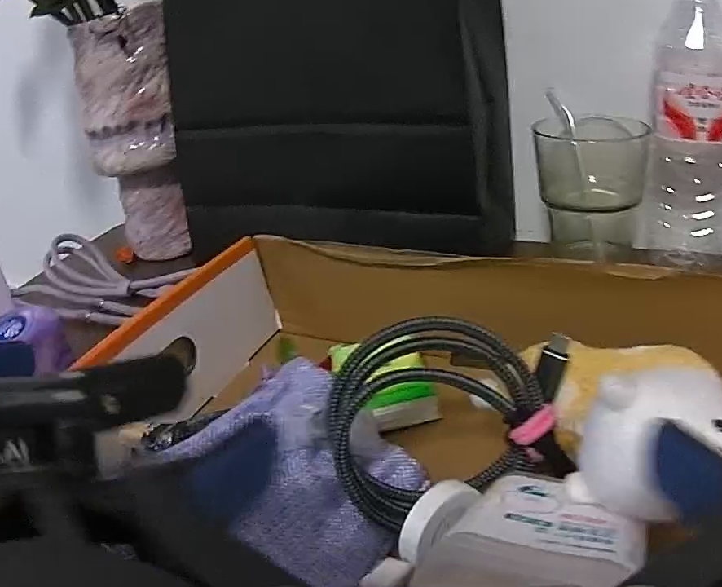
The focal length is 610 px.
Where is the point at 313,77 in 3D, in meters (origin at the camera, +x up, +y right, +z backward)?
(0.149, -0.036, -0.402)

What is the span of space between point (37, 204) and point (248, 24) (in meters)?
0.60

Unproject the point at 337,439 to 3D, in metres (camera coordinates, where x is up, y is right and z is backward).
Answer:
(-0.058, -0.010, -0.236)

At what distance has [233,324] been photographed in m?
0.38

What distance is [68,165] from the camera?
2.489 feet

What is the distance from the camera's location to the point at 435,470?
28.2 centimetres

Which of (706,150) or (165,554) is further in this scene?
(706,150)

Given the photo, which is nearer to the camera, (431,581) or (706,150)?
(431,581)

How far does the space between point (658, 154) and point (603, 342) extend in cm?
16.3

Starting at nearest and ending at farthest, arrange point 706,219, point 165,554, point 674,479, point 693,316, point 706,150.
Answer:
point 165,554
point 674,479
point 693,316
point 706,150
point 706,219

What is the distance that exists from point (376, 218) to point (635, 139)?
189 millimetres

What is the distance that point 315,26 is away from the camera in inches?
15.16

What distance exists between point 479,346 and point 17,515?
183mm

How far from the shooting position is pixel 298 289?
39.1cm

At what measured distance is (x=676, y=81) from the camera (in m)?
0.34

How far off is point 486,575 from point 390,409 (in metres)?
0.15

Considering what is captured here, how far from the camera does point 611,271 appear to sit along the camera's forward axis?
290 millimetres

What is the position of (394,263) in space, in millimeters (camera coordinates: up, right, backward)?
(17, 19, -346)

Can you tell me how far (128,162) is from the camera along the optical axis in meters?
0.51

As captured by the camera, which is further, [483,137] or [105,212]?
[105,212]

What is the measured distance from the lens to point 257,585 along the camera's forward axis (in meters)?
0.06

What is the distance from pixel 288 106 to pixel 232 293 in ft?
0.47

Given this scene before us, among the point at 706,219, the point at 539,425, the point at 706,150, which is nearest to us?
the point at 539,425
